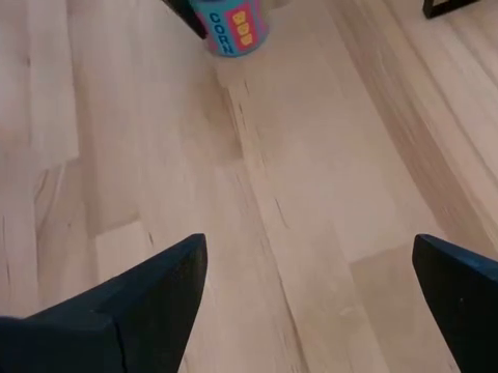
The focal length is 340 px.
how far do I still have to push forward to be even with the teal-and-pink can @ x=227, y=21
Approx. 0.203 metres.
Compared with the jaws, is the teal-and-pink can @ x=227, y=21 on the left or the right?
Left.
